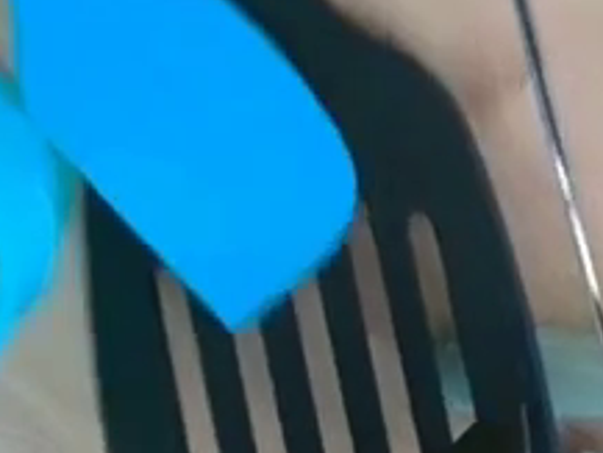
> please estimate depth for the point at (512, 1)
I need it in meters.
0.174
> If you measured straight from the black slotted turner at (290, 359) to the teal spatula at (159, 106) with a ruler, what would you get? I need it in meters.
0.050
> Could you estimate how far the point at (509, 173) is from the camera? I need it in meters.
0.180
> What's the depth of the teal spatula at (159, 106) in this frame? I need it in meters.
0.168
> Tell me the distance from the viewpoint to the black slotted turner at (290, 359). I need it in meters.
0.171
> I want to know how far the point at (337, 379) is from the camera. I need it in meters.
0.171
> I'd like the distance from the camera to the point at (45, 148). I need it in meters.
0.171
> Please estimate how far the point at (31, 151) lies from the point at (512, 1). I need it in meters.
0.091
